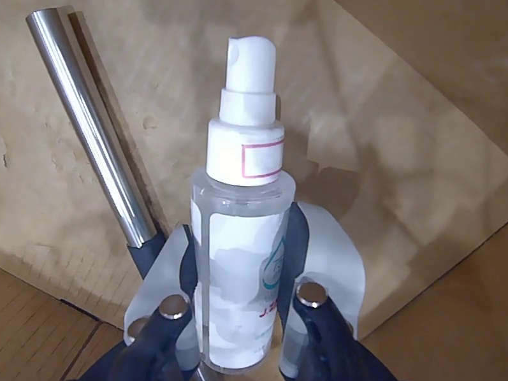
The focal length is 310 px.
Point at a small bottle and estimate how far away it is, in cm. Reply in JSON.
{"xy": [242, 199], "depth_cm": 9.7}
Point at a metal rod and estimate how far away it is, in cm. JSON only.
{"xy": [49, 25], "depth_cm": 11.3}
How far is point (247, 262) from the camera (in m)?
0.104
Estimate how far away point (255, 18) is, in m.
0.117
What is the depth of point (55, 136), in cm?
14.7
